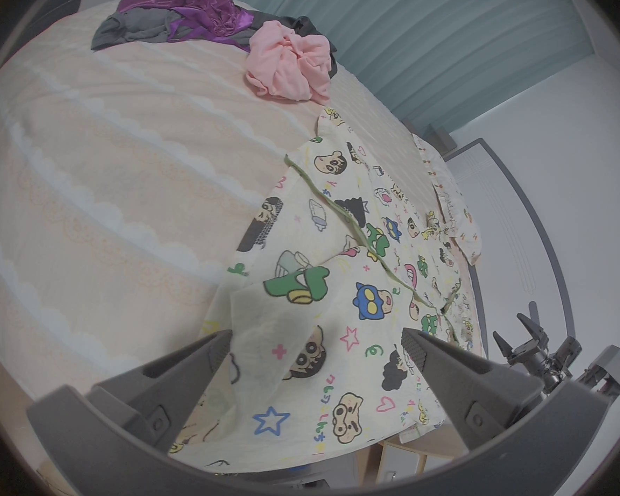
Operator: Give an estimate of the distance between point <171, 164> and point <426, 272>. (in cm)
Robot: 42.2 cm
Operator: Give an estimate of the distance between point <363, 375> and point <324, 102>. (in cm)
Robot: 44.6 cm
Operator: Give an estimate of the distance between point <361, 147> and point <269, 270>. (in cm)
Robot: 31.0 cm
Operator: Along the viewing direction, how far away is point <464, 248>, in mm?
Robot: 664 mm
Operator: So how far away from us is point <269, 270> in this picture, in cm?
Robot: 13.7 cm
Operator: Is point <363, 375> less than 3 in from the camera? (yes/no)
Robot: no
